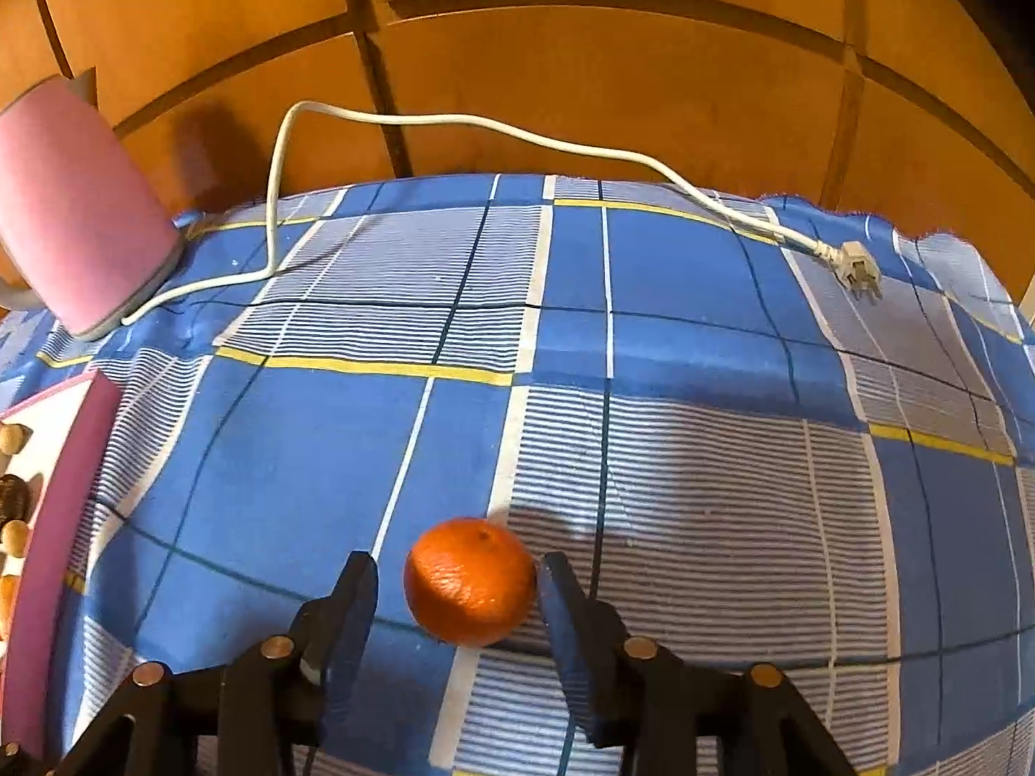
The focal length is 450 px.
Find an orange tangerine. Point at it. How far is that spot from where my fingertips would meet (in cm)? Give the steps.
Where the fingertips would meet: pixel (458, 566), depth ≈ 12.9 cm
Orange tangerine: pixel (470, 581), depth ≈ 11.6 cm
Ahead = object depth - fingertip depth = 11.6 - 12.9 = -1.3 cm
Right of the fingertips ≈ 0.3 cm
Down from the fingertips ≈ 0.1 cm
Straight-line distance = √(ahead² + right² + down²) = √((-1.3)² + 0.3² + 0.1²) = 1.3 cm
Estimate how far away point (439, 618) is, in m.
0.118
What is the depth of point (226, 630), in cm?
14.3
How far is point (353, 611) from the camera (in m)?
0.092
